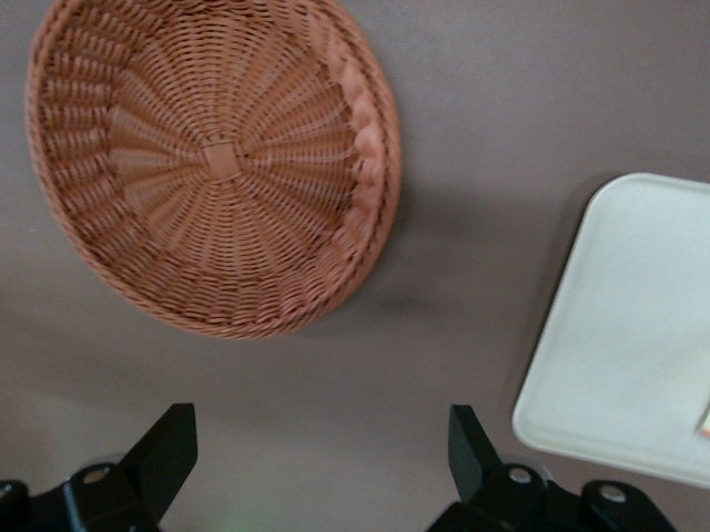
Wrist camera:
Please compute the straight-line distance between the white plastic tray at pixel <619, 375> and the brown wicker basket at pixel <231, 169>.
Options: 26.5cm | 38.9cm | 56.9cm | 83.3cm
38.9cm
